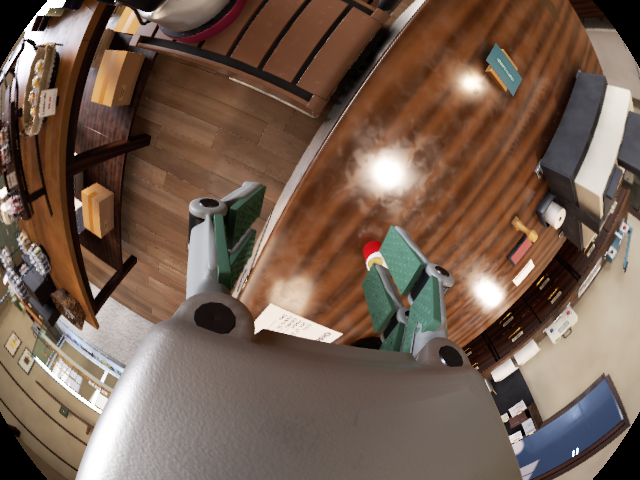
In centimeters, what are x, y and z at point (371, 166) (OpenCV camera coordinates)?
(7.8, -11.2, 31.4)

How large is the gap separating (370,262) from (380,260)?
17 millimetres

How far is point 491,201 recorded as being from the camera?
1.131 ft

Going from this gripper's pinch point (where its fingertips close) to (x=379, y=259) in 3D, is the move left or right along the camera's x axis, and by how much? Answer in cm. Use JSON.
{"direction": "right", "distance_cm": 9.7}

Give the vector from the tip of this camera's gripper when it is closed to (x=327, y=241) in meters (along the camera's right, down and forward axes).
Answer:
(0.014, -0.003, 0.253)

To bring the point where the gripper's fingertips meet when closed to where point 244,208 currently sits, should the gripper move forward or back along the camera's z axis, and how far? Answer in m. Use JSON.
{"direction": "back", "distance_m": 0.037}

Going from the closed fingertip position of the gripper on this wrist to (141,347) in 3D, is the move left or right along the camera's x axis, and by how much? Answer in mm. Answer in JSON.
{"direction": "left", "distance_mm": 28}

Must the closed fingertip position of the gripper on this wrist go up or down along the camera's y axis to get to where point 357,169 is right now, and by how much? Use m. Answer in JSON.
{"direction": "up", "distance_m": 0.113}

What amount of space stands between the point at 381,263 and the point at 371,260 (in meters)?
0.02

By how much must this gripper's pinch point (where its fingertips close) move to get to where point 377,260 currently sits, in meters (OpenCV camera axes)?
(0.094, 0.028, 0.217)

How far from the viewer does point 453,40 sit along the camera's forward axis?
19.4cm

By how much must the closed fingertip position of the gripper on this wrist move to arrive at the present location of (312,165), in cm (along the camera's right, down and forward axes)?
(-1.0, -11.6, 18.3)

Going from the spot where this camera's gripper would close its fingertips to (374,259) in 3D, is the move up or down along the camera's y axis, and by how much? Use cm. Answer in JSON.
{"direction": "down", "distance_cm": 2.6}

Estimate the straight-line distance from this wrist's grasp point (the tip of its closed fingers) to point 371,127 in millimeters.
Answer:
240

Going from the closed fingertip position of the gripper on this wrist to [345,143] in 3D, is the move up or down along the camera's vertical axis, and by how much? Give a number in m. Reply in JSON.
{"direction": "up", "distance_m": 0.146}

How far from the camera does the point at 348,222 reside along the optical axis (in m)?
0.36

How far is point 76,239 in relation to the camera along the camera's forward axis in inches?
25.83

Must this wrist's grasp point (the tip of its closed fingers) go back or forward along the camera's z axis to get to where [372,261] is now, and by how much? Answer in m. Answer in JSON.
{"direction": "forward", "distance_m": 0.218}

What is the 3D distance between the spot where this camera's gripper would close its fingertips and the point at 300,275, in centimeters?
30.1
